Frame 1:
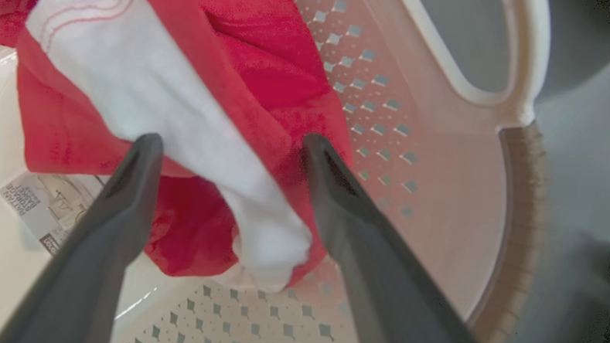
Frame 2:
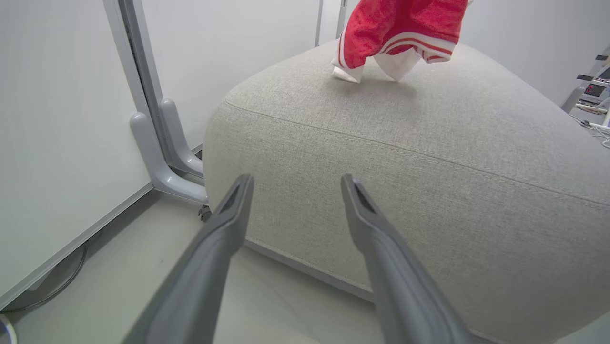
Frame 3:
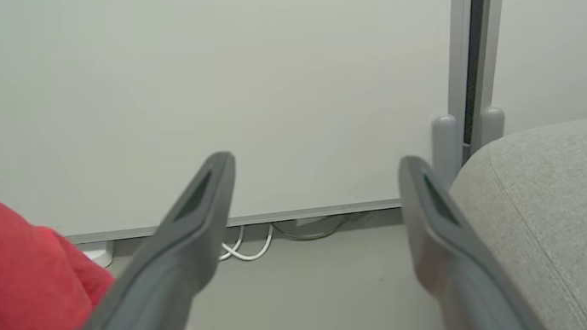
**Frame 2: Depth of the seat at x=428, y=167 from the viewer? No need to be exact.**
Estimated at 231 mm.

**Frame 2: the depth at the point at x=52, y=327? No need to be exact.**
About 356 mm from the camera.

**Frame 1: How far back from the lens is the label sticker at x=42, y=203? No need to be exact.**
It's roughly 212 mm from the lens.

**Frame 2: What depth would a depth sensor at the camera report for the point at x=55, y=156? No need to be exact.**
That's 348 mm.

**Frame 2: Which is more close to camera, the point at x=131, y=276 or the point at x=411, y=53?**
Pretty sure it's the point at x=411, y=53.

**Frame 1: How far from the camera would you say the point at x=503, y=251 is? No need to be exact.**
Around 140 mm.

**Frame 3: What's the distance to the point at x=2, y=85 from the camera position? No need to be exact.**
Looks like 666 mm.

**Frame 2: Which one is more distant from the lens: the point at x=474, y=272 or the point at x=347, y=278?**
I think the point at x=347, y=278.

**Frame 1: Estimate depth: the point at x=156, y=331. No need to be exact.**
The camera is 220 mm from the point at x=156, y=331.

